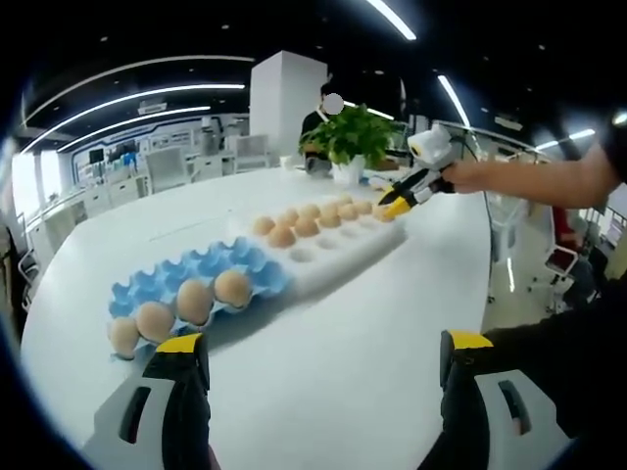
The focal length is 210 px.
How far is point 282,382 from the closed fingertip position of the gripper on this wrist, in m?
0.088

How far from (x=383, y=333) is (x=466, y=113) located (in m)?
5.928

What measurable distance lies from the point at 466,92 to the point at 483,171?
5112 mm

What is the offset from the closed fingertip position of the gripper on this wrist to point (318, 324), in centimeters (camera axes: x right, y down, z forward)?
(0.1, 4.5, 9.4)

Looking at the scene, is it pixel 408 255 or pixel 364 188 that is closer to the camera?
pixel 408 255

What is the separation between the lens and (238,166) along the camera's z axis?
2.579m

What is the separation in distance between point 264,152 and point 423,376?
126.24 inches

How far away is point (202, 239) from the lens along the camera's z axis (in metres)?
0.381

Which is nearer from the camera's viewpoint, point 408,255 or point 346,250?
point 346,250

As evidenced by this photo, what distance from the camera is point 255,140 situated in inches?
105.96

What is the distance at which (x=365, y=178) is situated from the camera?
0.954 meters

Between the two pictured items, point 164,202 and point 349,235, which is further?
point 164,202

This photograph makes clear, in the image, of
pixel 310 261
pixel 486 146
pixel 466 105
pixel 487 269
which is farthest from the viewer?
pixel 486 146

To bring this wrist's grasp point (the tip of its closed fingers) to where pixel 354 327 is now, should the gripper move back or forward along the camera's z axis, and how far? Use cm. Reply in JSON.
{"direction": "forward", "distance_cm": 9.1}

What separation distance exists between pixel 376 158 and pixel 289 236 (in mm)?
653

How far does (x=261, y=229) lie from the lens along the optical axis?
0.332 meters

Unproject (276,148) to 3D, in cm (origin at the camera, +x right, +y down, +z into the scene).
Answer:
(-69.6, -145.9, 306.6)

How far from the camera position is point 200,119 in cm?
449.3

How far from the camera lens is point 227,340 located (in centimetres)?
18.6

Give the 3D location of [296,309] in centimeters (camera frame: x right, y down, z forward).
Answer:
(-2.8, 8.4, 23.7)

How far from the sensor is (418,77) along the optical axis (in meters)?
3.188

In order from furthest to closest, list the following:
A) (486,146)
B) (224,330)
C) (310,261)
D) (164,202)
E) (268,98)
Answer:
(486,146) → (268,98) → (164,202) → (310,261) → (224,330)

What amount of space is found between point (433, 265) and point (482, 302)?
11.3cm

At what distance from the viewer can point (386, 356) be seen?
17.8 cm

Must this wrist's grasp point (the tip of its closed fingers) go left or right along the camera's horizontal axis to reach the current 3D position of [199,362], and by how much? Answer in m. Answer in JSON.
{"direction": "left", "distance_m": 0.056}

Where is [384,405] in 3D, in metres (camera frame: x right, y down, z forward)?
(0.055, 0.144, 0.129)

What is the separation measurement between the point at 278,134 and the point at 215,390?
11.121 ft
